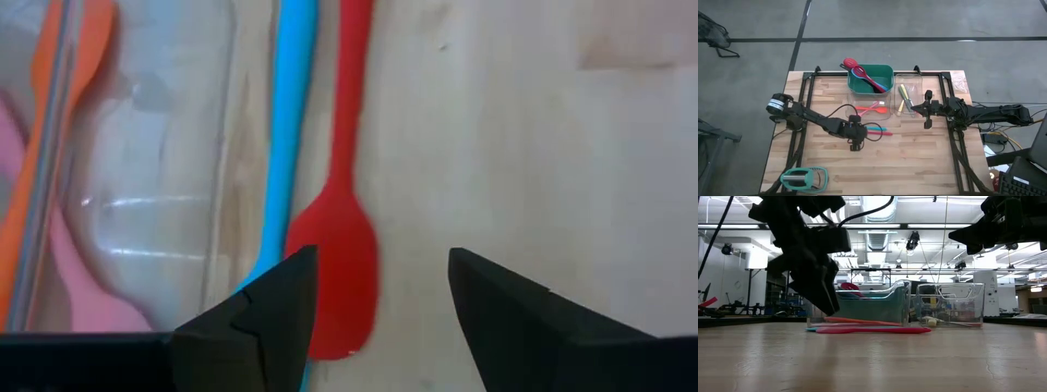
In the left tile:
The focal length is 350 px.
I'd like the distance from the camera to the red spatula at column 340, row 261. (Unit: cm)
The camera depth at the red spatula at column 340, row 261 is 15.0 centimetres.

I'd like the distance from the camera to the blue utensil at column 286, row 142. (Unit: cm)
The camera depth at the blue utensil at column 286, row 142 is 15.9 centimetres.

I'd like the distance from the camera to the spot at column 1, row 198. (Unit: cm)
The camera depth at the spot at column 1, row 198 is 18.1 centimetres.

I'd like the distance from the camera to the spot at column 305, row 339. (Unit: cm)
The camera depth at the spot at column 305, row 339 is 9.1 centimetres.

